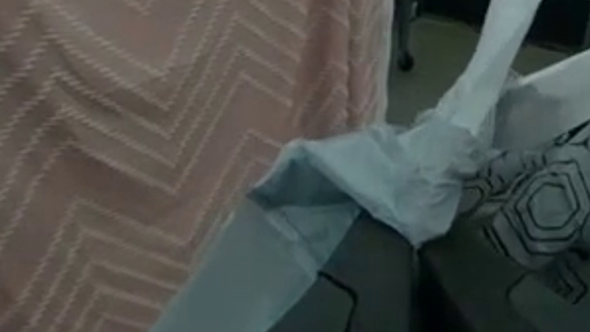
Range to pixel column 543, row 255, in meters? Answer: Its depth is about 0.114 m.
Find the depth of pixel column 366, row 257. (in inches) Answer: Approximately 3.2 in.
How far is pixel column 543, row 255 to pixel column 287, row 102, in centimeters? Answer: Looks like 120.7 cm.
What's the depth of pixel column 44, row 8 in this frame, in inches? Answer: Looks like 35.7 in.
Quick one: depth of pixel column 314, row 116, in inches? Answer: 54.3 in.
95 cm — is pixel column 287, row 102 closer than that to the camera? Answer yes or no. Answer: No
